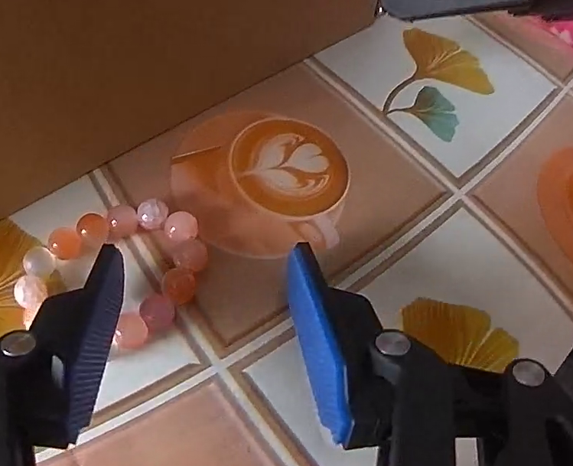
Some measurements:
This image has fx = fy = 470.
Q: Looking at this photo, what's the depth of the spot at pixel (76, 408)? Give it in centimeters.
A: About 7.8cm.
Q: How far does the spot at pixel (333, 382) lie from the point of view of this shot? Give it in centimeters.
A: Roughly 9.0cm from the viewpoint.
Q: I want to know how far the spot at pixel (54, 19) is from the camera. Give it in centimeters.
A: Approximately 12.5cm.
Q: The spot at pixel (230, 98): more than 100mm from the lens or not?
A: Yes
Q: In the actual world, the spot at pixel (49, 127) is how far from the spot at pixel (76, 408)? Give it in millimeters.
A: 118mm or so.
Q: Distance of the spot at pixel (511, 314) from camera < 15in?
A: Yes
